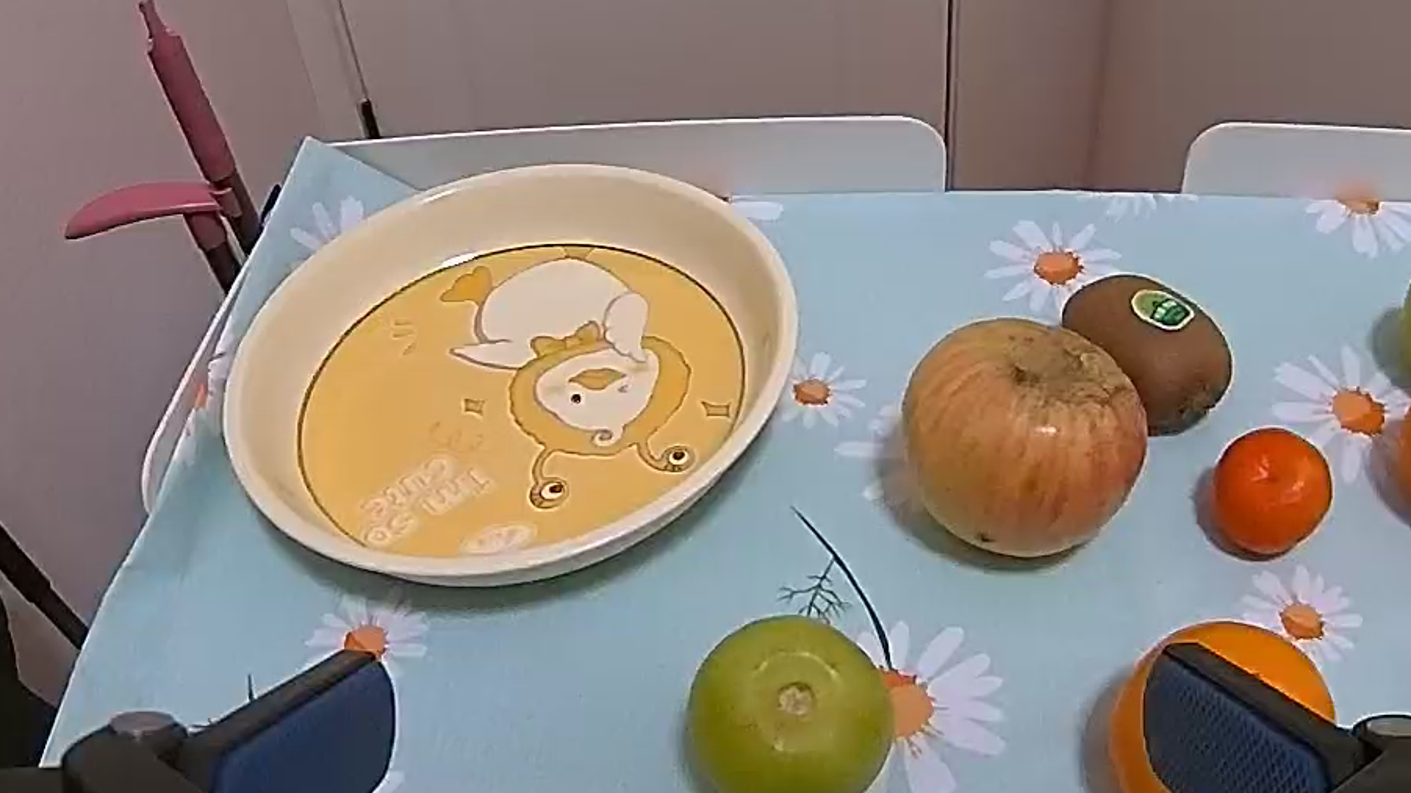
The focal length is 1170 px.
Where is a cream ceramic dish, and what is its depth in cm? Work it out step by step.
Pixel: (491, 387)
Endpoints: (233, 469), (788, 284)
Size in the image = √((788 - 233)² + (469 - 284)²) = 585 px
True size ≈ 20.0 cm
Depth = focal length · true size / size in the image = 1170 · 20.0 / 585 = 40.0 cm
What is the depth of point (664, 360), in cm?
42.2
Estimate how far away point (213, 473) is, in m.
0.377
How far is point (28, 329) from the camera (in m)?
0.879
